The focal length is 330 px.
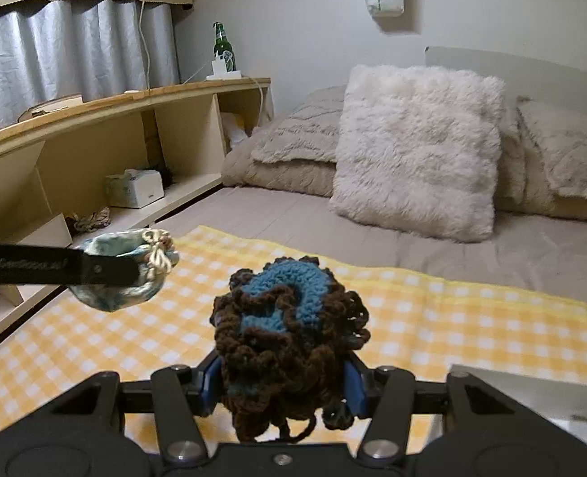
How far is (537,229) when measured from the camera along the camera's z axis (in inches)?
23.37

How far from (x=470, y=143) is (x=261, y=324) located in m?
0.600

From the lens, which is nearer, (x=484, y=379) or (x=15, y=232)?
(x=484, y=379)

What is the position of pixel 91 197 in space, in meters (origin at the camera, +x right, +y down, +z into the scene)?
(-0.552, -0.125, 0.798)

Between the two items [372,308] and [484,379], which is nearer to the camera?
[484,379]

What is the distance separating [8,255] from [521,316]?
1.667 feet

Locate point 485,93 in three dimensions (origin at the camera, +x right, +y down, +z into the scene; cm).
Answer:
(38.5, -30.2, 55.2)

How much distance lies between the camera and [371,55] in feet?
3.222

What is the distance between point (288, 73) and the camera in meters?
1.117

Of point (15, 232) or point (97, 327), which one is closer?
point (97, 327)

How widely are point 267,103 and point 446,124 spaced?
0.773 m

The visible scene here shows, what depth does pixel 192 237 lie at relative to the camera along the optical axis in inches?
25.46

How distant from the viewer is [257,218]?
734mm

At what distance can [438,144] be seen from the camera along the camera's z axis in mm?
578

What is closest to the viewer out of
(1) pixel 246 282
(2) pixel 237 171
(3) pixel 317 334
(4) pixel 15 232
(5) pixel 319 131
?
(3) pixel 317 334

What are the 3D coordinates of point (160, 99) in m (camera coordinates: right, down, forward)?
(-0.305, -0.331, 0.693)

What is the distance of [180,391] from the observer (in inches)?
3.00

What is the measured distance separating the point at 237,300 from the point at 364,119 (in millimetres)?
634

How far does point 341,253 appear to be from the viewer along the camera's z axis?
583mm

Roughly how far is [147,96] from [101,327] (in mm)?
512

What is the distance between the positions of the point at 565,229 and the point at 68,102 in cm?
113.4

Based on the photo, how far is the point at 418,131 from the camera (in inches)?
23.42

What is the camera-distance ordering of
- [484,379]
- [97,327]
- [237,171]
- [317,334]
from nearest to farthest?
1. [317,334]
2. [484,379]
3. [97,327]
4. [237,171]
